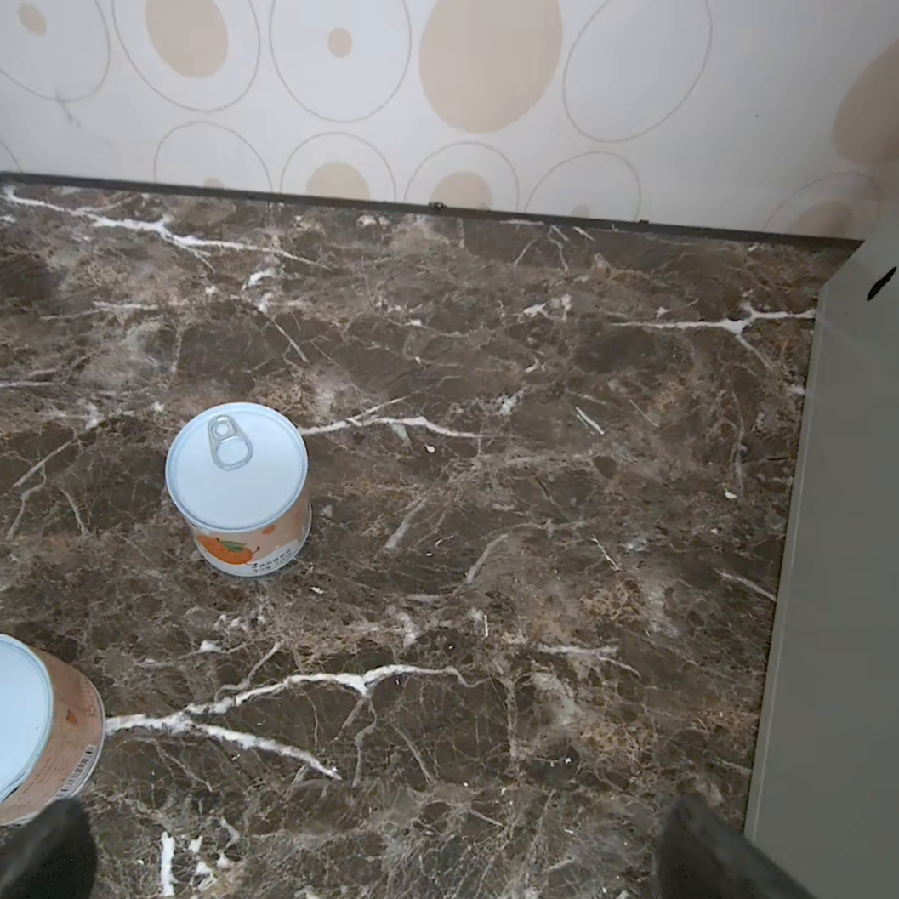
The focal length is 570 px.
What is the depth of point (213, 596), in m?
0.340
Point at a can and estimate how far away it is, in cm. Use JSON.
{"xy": [236, 462], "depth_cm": 31.0}
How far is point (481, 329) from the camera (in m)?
0.439
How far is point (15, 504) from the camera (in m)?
0.358
